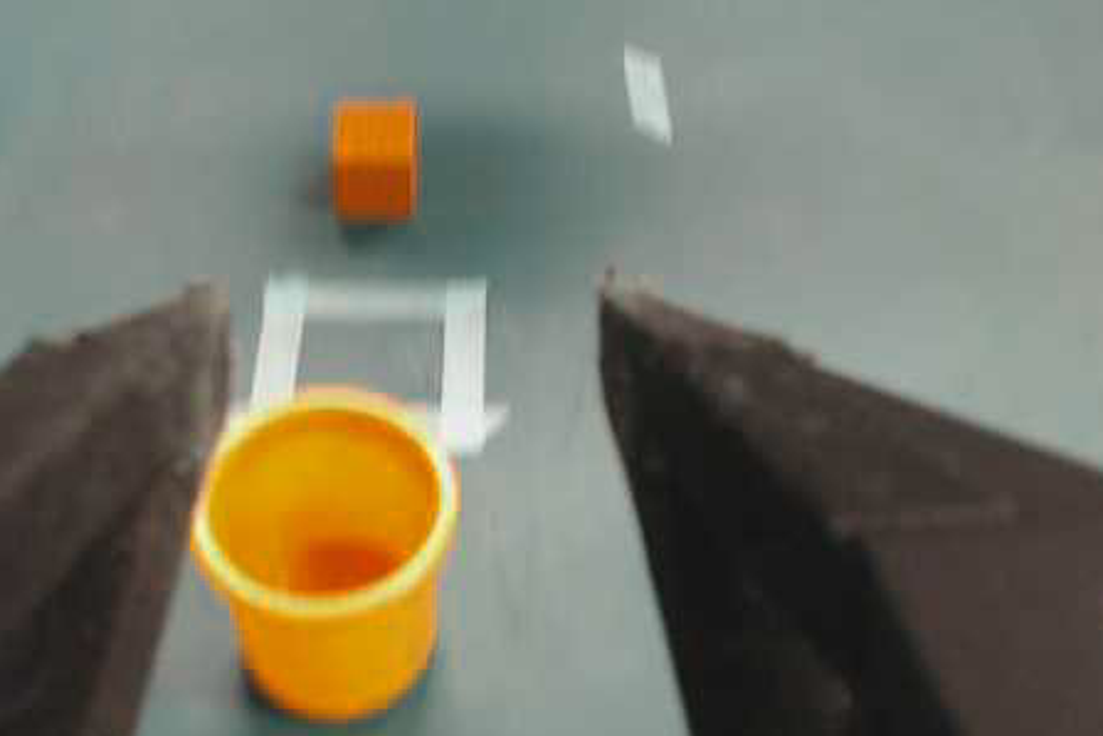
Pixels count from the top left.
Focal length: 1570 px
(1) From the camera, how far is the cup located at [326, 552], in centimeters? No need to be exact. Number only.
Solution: 39
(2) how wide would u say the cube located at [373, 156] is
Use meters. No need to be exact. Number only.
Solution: 0.03
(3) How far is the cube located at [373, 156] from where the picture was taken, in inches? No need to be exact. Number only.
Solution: 19
